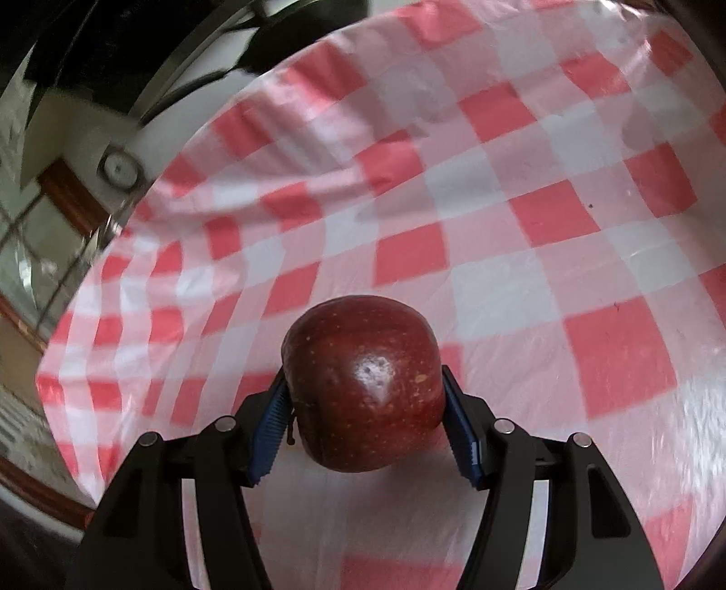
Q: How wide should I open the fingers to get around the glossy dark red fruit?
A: It's about 52 millimetres across.
